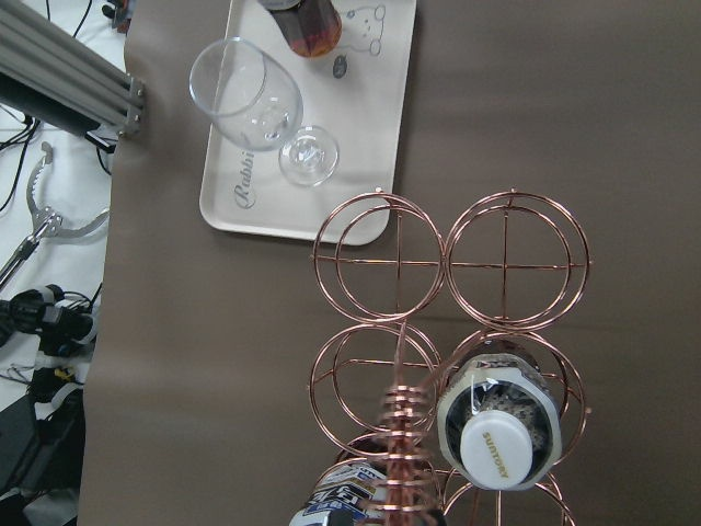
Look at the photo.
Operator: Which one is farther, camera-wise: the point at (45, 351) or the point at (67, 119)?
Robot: That's the point at (45, 351).
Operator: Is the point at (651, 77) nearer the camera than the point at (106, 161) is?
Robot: yes
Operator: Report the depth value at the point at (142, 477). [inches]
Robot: Roughly 22.7 inches.
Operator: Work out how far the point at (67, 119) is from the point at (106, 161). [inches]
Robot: Best guess: 6.6 inches.
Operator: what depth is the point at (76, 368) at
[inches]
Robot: It's roughly 28.5 inches from the lens.
